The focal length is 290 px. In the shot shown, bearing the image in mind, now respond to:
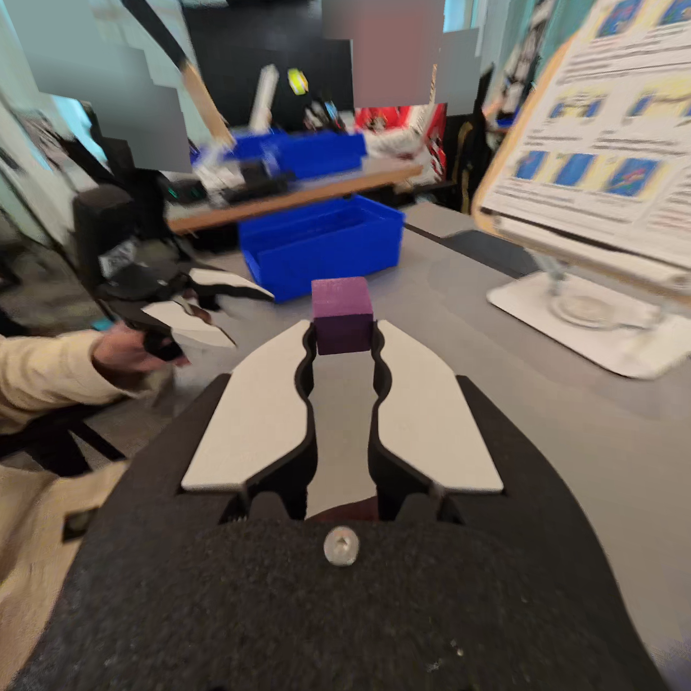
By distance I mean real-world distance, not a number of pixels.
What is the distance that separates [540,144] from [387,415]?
0.45 meters

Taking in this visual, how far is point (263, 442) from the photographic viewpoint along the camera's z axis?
0.07m

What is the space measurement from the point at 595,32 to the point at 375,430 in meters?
0.52

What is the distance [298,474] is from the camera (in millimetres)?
71

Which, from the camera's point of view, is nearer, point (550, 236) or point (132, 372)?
point (550, 236)

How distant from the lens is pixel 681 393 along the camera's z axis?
308 millimetres

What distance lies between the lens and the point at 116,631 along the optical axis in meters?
0.04

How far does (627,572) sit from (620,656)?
0.26 metres

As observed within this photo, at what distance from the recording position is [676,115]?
260 millimetres

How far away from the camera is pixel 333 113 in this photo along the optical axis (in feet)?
4.07

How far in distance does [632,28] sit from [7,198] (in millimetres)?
5060

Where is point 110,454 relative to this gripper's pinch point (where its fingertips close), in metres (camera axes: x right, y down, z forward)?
(-0.637, 0.305, 0.642)

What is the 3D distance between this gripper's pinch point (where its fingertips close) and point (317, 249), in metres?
0.39

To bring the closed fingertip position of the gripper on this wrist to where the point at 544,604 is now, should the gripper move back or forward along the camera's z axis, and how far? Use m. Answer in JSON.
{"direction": "back", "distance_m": 0.100}

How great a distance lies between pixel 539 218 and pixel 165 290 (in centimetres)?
43.0

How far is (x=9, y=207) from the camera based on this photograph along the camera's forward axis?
10.427 feet

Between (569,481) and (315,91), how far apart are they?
14.354 ft

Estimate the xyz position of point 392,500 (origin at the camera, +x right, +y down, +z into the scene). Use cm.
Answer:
(4.1, 13.6, 25.5)

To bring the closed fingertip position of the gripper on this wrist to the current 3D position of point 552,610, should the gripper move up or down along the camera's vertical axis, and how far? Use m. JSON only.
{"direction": "down", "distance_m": 0.048}

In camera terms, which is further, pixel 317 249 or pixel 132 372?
pixel 317 249

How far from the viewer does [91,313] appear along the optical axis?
216.3cm

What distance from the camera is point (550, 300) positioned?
451 millimetres

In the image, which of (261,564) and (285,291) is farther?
(285,291)

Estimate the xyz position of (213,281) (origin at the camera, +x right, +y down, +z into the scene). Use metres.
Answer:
(-0.145, -0.070, 0.318)

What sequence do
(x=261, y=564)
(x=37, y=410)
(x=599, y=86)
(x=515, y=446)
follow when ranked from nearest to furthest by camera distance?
(x=261, y=564) < (x=515, y=446) < (x=599, y=86) < (x=37, y=410)

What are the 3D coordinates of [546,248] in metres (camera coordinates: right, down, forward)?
(0.233, -0.113, 0.336)

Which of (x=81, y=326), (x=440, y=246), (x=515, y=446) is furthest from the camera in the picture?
(x=81, y=326)
